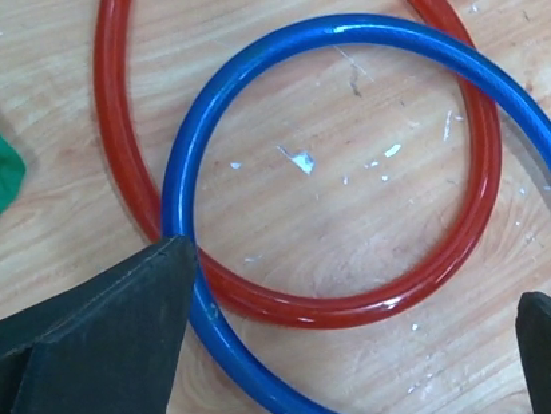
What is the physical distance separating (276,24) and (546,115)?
128mm

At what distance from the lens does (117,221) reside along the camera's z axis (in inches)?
9.34

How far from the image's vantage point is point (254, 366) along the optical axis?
21.5 centimetres

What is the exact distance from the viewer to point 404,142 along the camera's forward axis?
25.9cm

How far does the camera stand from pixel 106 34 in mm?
243

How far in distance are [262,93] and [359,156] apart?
0.164ft

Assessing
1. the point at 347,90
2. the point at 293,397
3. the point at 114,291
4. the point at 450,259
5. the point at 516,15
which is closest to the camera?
the point at 114,291

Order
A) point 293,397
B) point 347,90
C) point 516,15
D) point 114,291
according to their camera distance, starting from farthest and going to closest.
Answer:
point 516,15
point 347,90
point 293,397
point 114,291

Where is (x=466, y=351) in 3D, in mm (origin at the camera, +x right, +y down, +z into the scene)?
(83, 63, 242)

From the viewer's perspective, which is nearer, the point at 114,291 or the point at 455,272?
the point at 114,291

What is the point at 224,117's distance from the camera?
25.1cm

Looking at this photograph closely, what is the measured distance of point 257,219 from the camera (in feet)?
0.800

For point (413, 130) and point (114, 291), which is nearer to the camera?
point (114, 291)

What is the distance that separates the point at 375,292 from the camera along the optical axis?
0.771ft

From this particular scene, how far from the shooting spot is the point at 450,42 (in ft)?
0.803

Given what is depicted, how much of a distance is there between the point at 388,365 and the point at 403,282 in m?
0.036

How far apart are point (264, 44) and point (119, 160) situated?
72 mm

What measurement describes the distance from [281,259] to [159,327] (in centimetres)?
11.0

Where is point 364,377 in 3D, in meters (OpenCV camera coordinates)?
(0.037, 0.071, 0.235)

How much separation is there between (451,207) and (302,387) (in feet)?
0.338

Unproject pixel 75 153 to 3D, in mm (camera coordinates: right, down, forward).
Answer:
(-78, -21, 241)

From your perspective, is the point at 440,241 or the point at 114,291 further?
the point at 440,241

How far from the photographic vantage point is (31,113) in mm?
242
